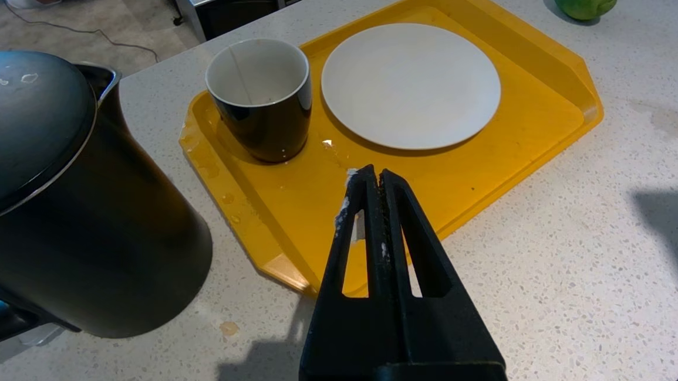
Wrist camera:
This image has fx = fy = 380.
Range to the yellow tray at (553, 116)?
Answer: roughly 0.43 meters
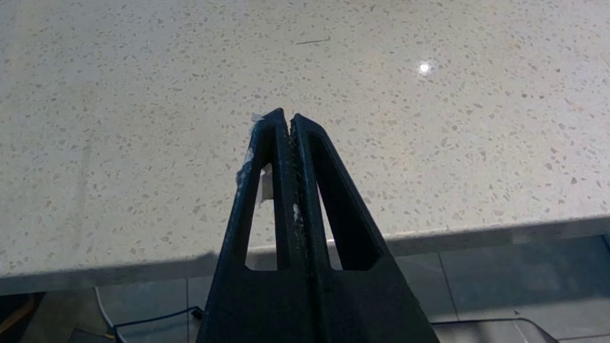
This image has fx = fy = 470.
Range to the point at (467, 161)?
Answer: roughly 0.30 meters
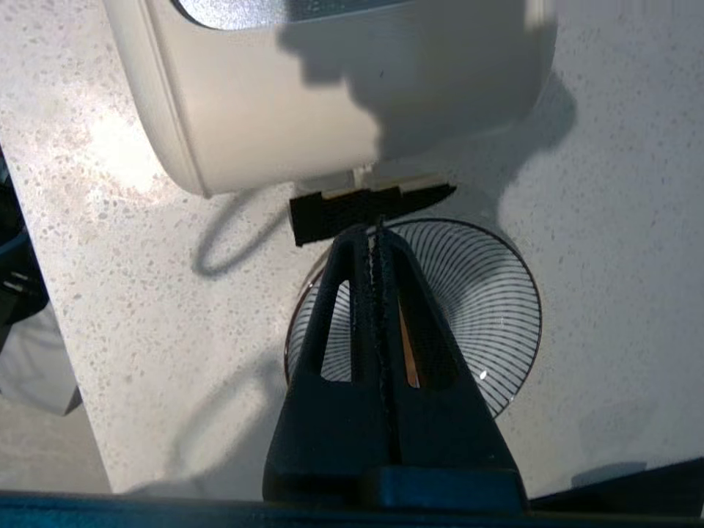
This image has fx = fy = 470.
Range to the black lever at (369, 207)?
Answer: roughly 0.16 meters
